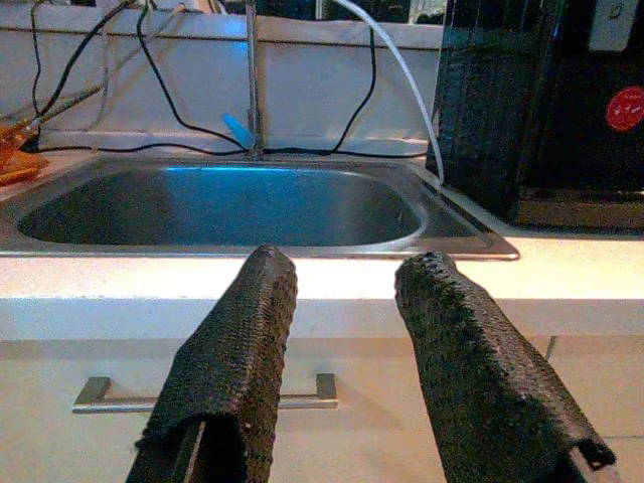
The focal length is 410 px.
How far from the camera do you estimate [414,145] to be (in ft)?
2.549

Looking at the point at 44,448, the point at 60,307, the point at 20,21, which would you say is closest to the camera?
the point at 60,307

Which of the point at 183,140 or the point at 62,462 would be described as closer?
the point at 62,462

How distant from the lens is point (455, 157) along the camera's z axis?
1.857 feet

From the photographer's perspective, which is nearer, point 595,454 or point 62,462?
point 595,454

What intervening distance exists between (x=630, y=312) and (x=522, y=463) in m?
0.326

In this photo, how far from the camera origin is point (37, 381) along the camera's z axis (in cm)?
30.1

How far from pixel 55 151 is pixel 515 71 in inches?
28.93

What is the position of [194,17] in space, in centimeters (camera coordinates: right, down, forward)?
(-20.2, -35.4, 64.7)

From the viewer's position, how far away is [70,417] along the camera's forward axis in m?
0.317

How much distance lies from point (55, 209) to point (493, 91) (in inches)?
21.60

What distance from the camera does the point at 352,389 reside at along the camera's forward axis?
1.047ft

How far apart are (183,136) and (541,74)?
582 millimetres

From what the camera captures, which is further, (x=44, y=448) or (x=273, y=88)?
(x=273, y=88)

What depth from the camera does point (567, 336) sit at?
0.306m

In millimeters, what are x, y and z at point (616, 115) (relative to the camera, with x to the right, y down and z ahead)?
(319, -132, 433)

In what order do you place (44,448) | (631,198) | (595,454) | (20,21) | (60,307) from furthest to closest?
(20,21) → (631,198) → (44,448) → (60,307) → (595,454)

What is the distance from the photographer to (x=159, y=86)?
27.73 inches

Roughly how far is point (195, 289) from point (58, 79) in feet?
1.986

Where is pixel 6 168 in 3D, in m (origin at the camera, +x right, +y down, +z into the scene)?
(-0.431, -0.095, 0.554)

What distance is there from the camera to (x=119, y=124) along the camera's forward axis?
73.0 cm

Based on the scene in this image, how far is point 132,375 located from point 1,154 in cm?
43.0

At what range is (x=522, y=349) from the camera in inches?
2.61
